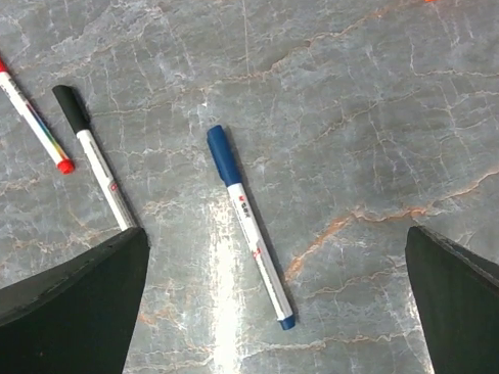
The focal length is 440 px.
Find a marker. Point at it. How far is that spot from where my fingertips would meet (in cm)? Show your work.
Where the fingertips would meet: at (277, 235), depth ≈ 14.9 cm
Marker: at (218, 144), depth ≈ 29.7 cm
Forward = object depth − fingertip depth = 29.7 − 14.9 = 14.8 cm
Right of the fingertips ≈ -4.1 cm
Down from the fingertips ≈ -4.4 cm
Straight-line distance = √(forward² + right² + down²) = √(14.8² + (-4.1)² + (-4.4)²) = 16.0 cm
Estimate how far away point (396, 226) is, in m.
0.278
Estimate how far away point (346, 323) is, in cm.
28.3
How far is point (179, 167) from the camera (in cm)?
31.4
